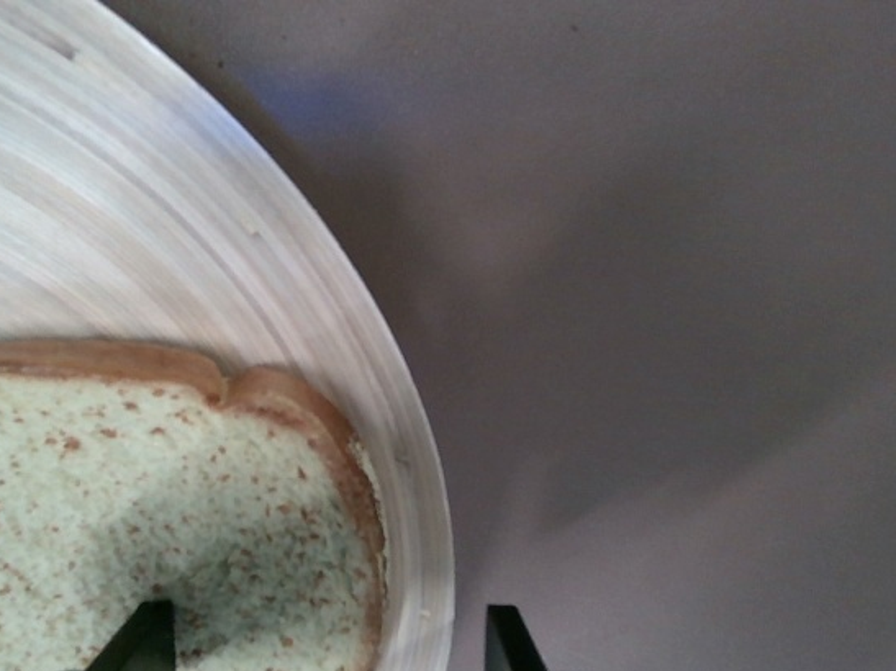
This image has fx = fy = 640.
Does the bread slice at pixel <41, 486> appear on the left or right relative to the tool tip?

left

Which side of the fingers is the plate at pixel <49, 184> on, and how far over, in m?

left by 0.056 m

